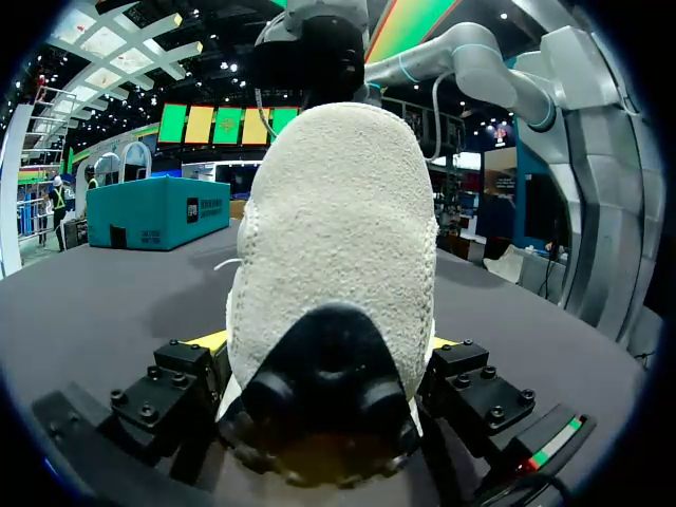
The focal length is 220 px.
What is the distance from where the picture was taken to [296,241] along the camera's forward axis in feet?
0.201

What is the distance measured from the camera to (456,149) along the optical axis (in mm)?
2225

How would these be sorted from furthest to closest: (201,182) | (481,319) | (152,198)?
(201,182)
(152,198)
(481,319)

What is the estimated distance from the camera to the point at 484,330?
16.1cm

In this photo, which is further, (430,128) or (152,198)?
(430,128)

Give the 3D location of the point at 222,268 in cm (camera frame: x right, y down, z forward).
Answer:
(-15.0, 2.2, 28.6)

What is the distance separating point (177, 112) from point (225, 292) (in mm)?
6394

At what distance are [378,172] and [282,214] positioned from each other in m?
0.032

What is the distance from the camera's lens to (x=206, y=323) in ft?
0.502

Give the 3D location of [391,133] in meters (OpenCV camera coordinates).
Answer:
(0.022, -0.042, 0.069)

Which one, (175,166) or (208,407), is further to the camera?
(175,166)

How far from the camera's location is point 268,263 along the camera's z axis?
2.40 inches

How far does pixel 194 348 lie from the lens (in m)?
0.067

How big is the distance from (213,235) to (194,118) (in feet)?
19.150

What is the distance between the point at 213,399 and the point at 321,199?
84mm

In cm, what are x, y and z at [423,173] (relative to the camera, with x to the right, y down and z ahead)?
(3.2, -2.7, 7.0)

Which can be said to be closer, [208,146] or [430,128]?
[430,128]

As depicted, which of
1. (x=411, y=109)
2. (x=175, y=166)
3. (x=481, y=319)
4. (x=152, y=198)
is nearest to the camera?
(x=481, y=319)

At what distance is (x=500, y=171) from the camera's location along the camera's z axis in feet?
10.158

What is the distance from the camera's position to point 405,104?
2.009m

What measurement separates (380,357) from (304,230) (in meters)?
0.040

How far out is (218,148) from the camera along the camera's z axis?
14.574ft
